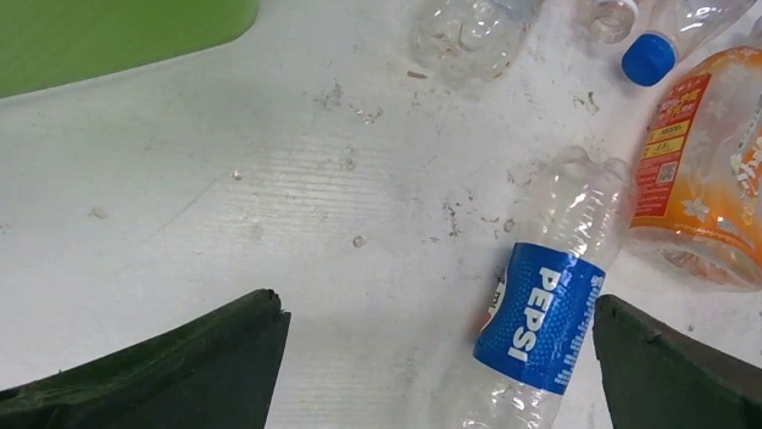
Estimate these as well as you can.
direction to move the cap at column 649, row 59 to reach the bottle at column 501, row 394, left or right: left
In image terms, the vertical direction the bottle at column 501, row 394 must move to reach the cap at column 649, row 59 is up.
